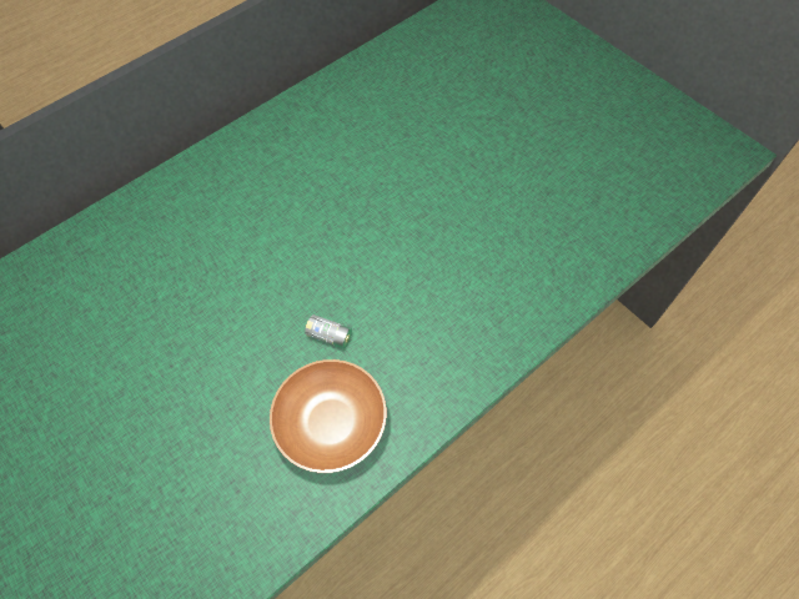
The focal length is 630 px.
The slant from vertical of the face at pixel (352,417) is 89°.
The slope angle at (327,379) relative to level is 38°.
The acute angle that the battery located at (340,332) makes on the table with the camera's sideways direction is 22°.
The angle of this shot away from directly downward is 28°.
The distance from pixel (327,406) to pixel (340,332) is 11 cm.
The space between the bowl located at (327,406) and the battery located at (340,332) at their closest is 3 cm.
